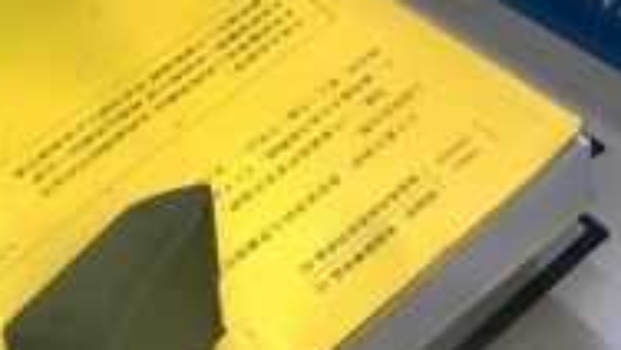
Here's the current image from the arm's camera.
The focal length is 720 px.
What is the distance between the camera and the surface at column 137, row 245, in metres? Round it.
It's roughly 0.08 m from the lens.

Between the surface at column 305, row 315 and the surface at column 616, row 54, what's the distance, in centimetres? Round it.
Just about 13 cm.

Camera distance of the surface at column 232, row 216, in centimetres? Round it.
About 15 cm from the camera.

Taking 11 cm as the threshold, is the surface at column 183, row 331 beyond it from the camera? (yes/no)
no

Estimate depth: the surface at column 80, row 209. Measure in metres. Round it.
It's 0.17 m away.

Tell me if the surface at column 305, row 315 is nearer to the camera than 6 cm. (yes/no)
no

